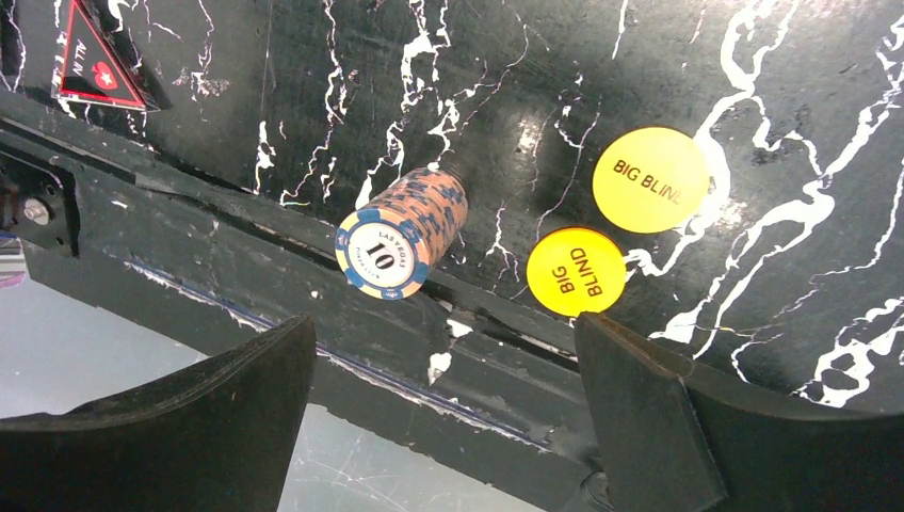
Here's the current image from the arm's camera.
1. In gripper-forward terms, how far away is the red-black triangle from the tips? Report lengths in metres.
0.167 m.
